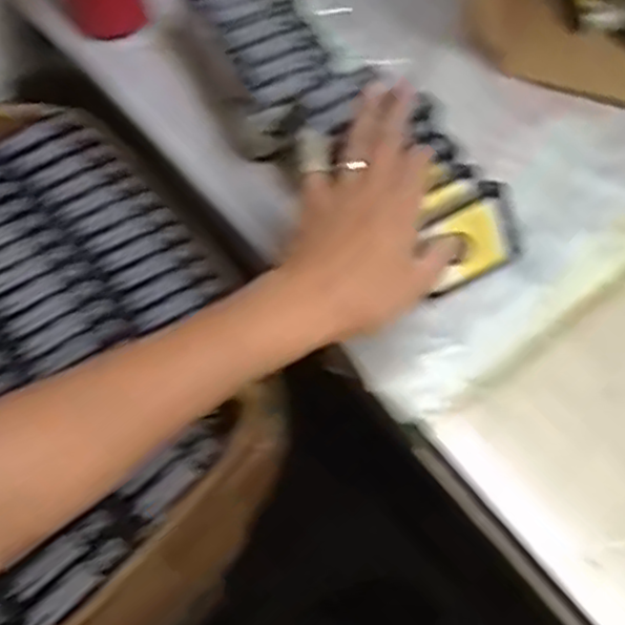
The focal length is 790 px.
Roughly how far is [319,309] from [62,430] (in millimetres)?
141

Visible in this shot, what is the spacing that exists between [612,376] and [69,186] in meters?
0.425

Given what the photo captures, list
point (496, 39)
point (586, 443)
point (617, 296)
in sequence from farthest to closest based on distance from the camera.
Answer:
1. point (496, 39)
2. point (617, 296)
3. point (586, 443)

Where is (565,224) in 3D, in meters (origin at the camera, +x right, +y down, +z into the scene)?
(0.189, -0.066, 0.564)

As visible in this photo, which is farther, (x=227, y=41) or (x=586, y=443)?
(x=227, y=41)

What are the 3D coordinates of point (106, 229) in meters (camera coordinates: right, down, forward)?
(-0.149, -0.062, 0.608)

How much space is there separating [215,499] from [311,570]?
355mm

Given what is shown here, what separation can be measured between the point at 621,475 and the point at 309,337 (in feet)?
0.707

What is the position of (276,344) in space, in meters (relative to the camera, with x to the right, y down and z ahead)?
(-0.017, 0.017, 0.432)

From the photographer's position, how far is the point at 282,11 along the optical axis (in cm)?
60.2

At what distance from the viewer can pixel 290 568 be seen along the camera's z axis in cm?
84.1

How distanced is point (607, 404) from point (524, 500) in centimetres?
8.7

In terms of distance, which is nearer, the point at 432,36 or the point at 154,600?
the point at 154,600

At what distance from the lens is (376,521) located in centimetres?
83.8

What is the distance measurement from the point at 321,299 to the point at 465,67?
0.310 metres

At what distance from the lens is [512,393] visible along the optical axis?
49.9 cm

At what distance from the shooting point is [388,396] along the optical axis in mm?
494

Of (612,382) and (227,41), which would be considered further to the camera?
(227,41)

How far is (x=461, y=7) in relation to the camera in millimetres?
649

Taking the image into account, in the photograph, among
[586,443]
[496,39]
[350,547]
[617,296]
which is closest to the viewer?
[586,443]

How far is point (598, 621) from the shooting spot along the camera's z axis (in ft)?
1.426

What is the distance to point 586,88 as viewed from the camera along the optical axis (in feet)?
2.126

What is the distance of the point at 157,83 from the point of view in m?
0.621
